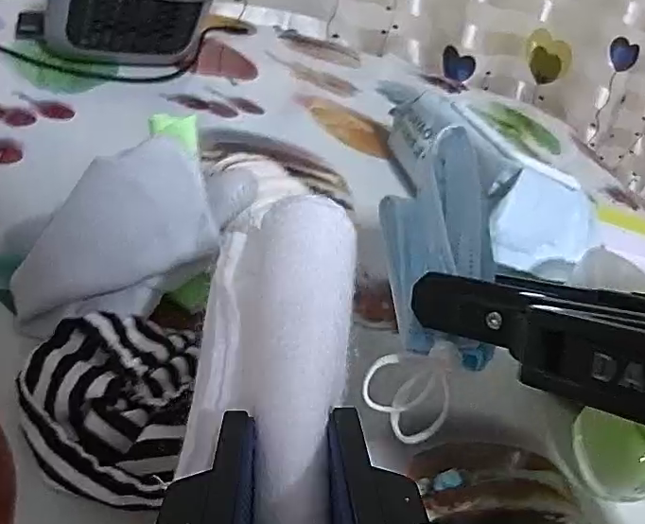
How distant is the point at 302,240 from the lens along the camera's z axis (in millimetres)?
151

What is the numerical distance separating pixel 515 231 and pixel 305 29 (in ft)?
1.321

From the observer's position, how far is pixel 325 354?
0.131 m

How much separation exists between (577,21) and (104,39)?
0.596 metres

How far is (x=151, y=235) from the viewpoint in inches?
7.75

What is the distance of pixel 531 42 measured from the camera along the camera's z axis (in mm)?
709

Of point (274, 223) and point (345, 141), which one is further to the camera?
point (345, 141)

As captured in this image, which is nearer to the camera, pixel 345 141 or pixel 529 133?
pixel 345 141

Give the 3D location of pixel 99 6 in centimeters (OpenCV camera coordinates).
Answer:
(-14.6, -17.2, 34.2)

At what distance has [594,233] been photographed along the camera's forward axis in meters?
0.337

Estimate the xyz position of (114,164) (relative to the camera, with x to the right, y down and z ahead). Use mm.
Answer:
(-73, -35, 195)

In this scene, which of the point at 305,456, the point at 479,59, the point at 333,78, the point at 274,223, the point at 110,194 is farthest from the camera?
the point at 479,59

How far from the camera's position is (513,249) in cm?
31.1

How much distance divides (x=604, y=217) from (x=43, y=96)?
0.416m

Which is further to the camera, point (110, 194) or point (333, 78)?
point (333, 78)

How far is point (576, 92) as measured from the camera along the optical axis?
28.33 inches

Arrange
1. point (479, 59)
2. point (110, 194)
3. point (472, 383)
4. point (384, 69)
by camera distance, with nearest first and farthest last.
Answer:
point (110, 194) → point (472, 383) → point (384, 69) → point (479, 59)

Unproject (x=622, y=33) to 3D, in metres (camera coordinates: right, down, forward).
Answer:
(0.393, -0.296, 0.644)

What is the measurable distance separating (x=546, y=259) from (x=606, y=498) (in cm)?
13.8

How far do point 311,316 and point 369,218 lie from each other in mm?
210

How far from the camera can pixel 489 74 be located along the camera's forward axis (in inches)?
27.89

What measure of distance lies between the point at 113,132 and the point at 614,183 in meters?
0.531

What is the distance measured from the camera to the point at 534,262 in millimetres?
314
